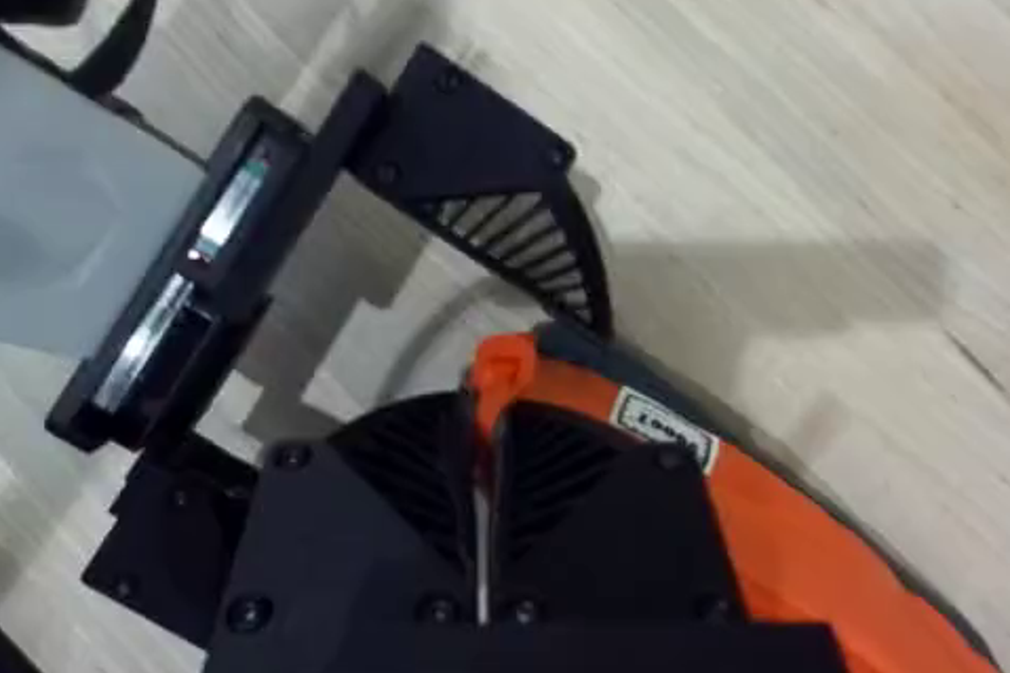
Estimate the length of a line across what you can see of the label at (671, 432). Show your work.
Real size ≈ 3.5 cm
Endpoints: (617, 402), (715, 456)
Size in the image = sqrt((715 - 617)^2 + (456 - 402)^2) = 112 px
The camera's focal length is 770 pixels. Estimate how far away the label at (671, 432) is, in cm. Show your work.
Depth = focal length * real size / size in the image = 770 * 3.5 / 112 = 24.1 cm
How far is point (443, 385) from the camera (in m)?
0.315
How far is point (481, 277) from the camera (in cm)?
30.9
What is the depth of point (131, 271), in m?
0.187
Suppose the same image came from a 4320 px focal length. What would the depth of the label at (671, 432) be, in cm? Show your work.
Depth = focal length * real size / size in the image = 4320 * 3.5 / 112 = 135.0 cm
